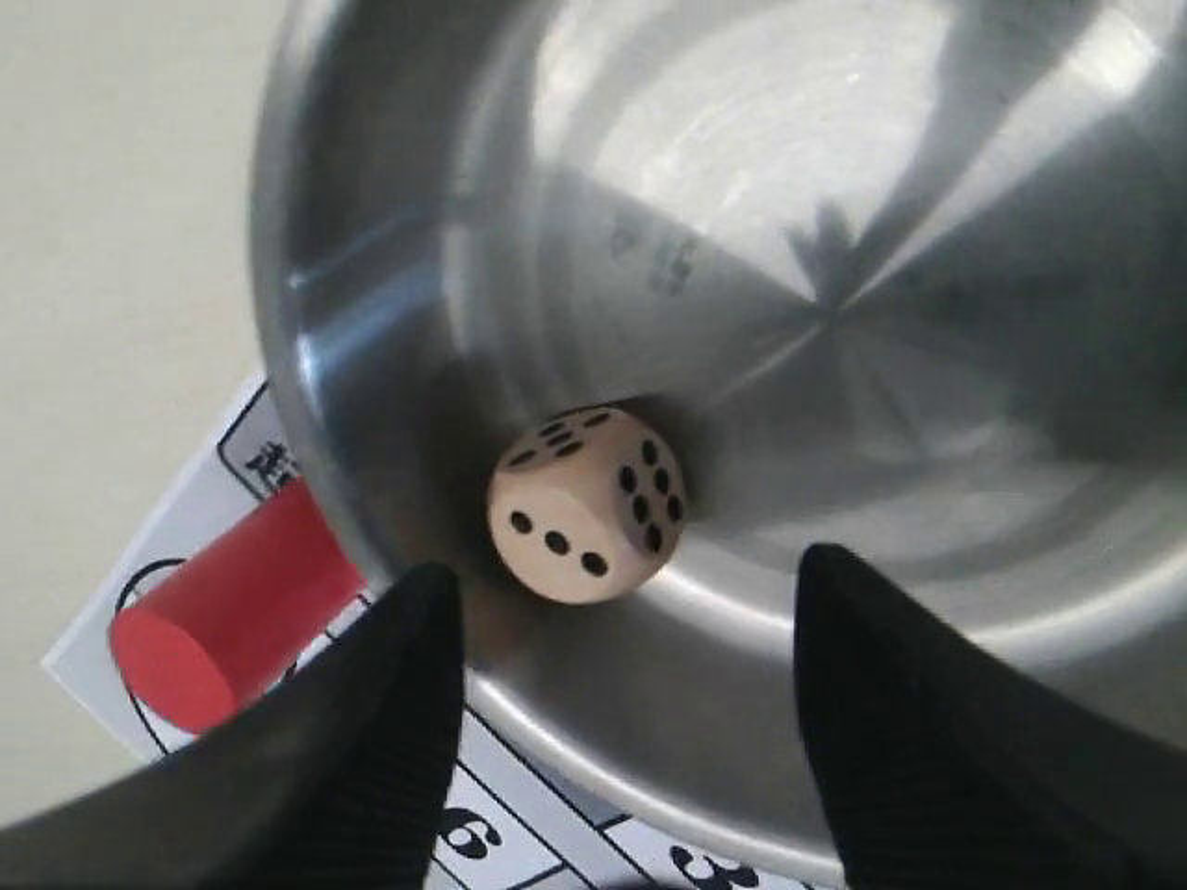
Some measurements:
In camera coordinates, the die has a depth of 16.4 cm.
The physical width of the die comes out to 3.9 cm.
